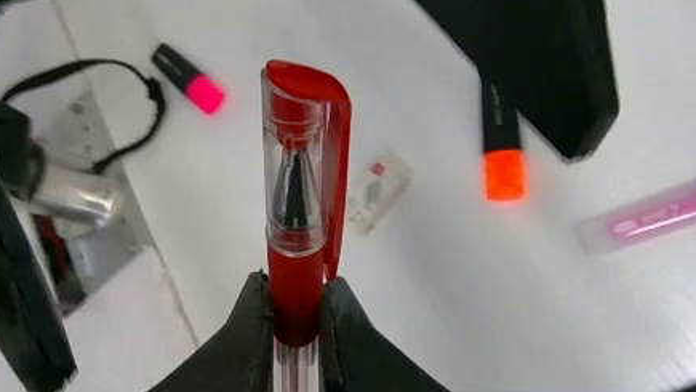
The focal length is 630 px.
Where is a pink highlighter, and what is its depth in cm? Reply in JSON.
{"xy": [189, 82], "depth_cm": 58.7}
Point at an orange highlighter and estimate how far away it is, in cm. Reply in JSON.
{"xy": [503, 165], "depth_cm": 43.3}
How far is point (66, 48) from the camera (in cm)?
69.9
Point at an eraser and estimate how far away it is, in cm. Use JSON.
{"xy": [378, 191], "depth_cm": 47.5}
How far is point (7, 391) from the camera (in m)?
0.628
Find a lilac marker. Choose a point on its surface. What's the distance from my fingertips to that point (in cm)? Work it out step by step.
Where the fingertips would meet: at (299, 288), depth ≈ 14.9 cm
Lilac marker: at (684, 207), depth ≈ 37.9 cm
Ahead = object depth - fingertip depth = 37.9 - 14.9 = 23.0 cm
Right of the fingertips ≈ 22.9 cm
Down from the fingertips ≈ -1.5 cm
Total distance = √(ahead² + right² + down²) = √(23.0² + 22.9² + (-1.5)²) = 32.5 cm
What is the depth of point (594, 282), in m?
0.404
